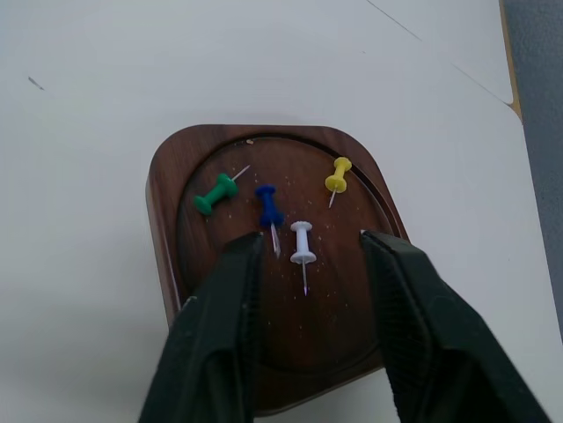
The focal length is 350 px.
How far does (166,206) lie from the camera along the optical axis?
11.2 centimetres

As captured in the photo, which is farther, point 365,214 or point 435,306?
point 365,214

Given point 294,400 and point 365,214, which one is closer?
point 294,400

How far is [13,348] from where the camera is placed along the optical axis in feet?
0.29

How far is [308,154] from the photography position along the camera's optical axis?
6.08 inches

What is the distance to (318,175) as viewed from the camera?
0.15 metres

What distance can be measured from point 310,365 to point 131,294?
0.06 m

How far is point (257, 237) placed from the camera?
9.1 centimetres

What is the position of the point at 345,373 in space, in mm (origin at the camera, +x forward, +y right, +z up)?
(104, 21, -48)

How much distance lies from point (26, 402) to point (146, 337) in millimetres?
31

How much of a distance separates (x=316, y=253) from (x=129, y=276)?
0.07 m

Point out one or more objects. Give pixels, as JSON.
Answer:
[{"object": "tray", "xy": [272, 265]}]

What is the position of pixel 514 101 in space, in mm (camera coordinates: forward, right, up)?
(311, 215, 100)

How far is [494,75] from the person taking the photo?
1.050 feet

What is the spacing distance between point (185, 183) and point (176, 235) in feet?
0.06

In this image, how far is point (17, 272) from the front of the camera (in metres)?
0.10

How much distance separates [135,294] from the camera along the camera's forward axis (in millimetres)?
109

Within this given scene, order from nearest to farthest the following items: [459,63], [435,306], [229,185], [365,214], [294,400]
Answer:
1. [435,306]
2. [294,400]
3. [229,185]
4. [365,214]
5. [459,63]
